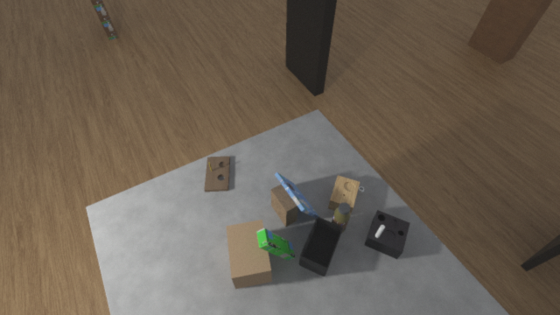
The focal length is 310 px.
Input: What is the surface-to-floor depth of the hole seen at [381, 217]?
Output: Around 25 millimeters.
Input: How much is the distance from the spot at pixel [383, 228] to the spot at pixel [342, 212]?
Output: Around 109 millimeters.
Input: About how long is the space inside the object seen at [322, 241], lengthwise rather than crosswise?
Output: Around 118 millimeters.
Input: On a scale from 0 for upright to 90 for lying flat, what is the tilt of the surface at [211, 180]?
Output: Around 90°.
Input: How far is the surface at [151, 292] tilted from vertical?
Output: Around 90°.
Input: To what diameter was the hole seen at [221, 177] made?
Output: Around 24 millimeters.
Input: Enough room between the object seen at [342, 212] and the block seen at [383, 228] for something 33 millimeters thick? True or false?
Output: True.
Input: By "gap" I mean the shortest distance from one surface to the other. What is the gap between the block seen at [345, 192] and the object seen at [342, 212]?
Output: Around 25 millimeters.
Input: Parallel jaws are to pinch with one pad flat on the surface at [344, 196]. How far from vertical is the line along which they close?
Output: Around 1°.
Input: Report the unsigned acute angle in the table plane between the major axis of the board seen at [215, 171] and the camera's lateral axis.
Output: Around 87°.
